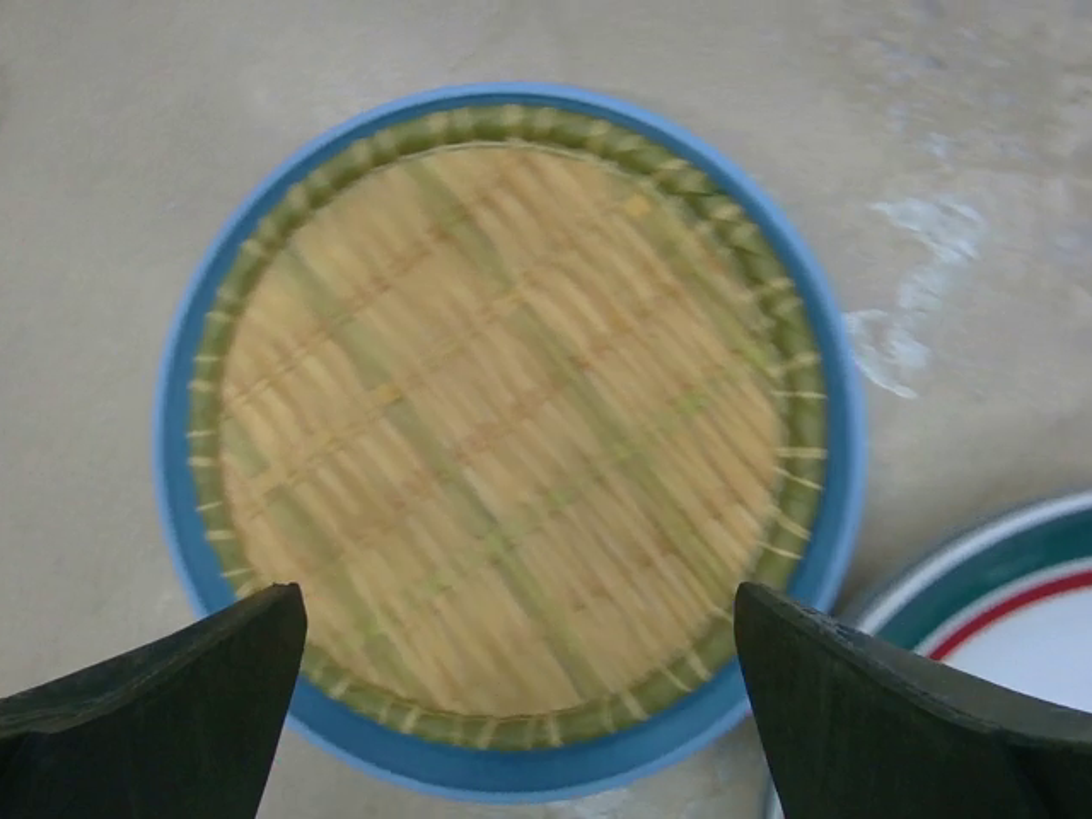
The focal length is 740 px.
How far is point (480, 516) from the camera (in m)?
0.217
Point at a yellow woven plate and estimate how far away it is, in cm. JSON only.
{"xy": [505, 434], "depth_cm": 21.7}
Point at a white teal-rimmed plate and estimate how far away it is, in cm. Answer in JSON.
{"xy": [1074, 601], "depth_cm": 19.0}
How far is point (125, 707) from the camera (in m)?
0.080
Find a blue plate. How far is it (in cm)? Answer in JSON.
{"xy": [565, 772], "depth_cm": 20.1}
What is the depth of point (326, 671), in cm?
21.0
